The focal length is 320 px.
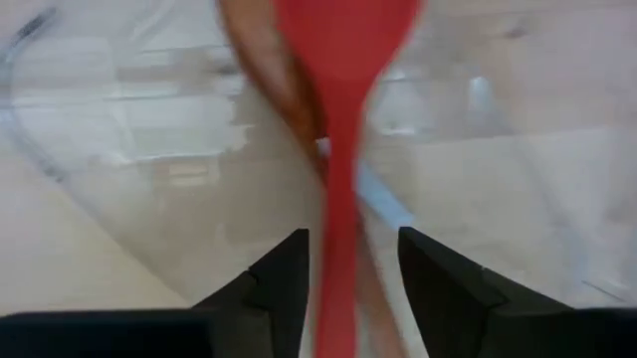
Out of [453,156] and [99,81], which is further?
[453,156]

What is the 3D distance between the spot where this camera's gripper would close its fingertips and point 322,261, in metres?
0.026

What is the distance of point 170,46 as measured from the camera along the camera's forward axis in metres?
0.106

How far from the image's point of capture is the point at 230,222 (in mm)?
122

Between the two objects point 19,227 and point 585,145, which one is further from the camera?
point 585,145

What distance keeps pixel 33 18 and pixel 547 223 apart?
0.208 metres

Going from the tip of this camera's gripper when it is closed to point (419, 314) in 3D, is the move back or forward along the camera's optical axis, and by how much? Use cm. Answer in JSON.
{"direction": "back", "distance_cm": 2.1}

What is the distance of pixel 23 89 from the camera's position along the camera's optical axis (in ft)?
0.336

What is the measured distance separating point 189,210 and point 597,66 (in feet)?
0.566

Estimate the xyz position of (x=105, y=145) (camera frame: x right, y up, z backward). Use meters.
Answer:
(-0.074, 0.013, -0.109)

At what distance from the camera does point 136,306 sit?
0.123 m

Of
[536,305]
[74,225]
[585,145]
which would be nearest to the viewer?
[536,305]

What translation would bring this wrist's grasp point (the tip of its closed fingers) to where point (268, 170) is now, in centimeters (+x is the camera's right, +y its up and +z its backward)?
(-3.0, 2.4, -1.0)

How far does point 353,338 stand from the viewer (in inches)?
5.39

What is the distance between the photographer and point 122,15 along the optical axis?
4.00 inches

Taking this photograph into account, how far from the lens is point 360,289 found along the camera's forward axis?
135mm

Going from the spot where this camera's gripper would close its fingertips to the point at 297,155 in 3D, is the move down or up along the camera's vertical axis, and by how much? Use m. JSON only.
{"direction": "up", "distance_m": 0.029}

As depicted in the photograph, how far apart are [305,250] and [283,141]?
44mm

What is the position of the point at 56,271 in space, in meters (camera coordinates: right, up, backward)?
(-0.096, -0.032, -0.116)

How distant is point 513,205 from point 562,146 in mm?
32

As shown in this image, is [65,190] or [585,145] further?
[585,145]

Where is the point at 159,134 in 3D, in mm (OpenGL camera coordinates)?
(-56, 17, -111)

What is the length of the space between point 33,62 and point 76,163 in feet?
0.110

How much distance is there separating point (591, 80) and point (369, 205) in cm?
10.6

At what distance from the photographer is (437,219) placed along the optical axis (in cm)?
13.5

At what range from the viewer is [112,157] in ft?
0.363

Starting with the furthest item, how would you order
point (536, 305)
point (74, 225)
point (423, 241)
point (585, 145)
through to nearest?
1. point (585, 145)
2. point (74, 225)
3. point (423, 241)
4. point (536, 305)
